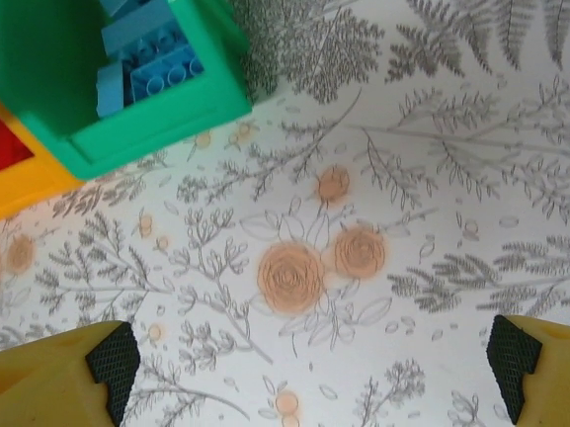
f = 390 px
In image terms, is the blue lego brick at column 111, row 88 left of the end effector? Yes.
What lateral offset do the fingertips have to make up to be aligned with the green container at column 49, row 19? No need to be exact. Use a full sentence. The lateral offset of the green container from the gripper fingertips is 0.16 m to the left.
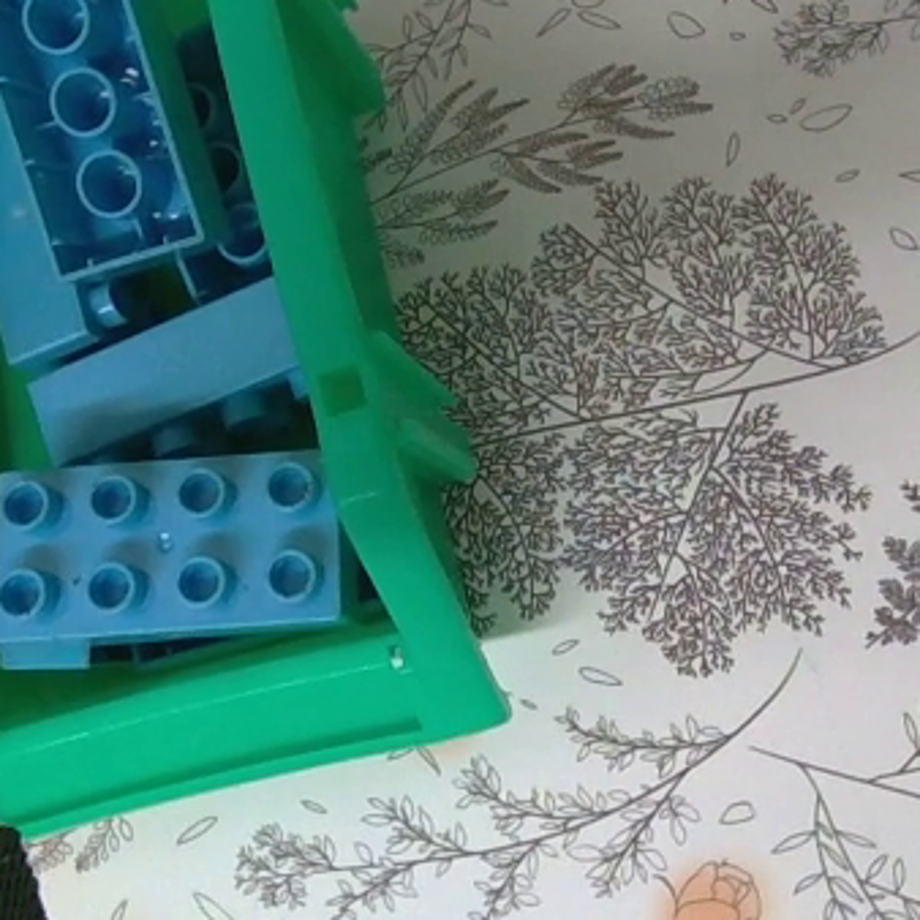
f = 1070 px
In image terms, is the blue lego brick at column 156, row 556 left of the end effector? Yes.
